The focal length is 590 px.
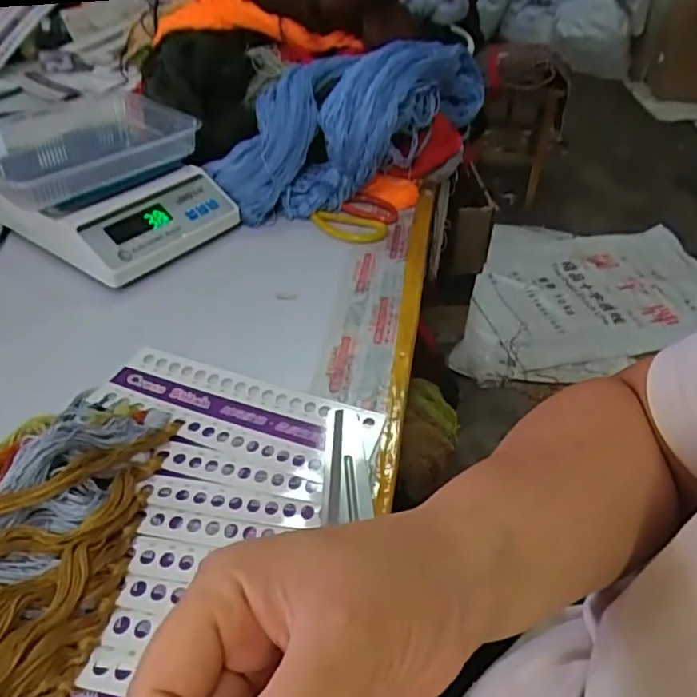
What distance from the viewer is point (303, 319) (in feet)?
2.107

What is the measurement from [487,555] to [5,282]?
2.086ft

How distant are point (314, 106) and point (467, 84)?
0.231 metres

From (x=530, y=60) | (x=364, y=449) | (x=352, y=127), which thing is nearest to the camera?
(x=364, y=449)

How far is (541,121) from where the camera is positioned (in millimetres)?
2042

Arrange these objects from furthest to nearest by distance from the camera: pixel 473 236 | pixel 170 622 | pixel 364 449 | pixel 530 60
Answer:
1. pixel 530 60
2. pixel 473 236
3. pixel 364 449
4. pixel 170 622

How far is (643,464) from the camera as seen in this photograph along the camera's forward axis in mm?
297

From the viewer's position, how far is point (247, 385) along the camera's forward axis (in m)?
0.530

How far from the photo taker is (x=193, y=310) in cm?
63.0

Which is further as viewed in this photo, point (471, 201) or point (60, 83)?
point (471, 201)

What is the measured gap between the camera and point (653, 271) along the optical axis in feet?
5.851

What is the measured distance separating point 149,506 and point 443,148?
605mm

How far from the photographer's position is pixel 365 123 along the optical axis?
2.365 ft

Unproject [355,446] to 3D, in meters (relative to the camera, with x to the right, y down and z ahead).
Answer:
(0.006, 0.080, 0.485)

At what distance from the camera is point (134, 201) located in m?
0.656

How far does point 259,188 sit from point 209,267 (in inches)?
5.24

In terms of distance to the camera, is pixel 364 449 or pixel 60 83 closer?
pixel 364 449

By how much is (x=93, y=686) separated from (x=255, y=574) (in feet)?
0.788

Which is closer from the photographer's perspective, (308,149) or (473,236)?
(308,149)

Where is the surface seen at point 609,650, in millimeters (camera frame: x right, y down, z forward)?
(123, 142, 278)

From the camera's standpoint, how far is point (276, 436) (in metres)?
0.492

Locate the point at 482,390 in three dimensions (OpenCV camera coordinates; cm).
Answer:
(31.0, 9.7, 137.0)

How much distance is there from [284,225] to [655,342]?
3.992ft
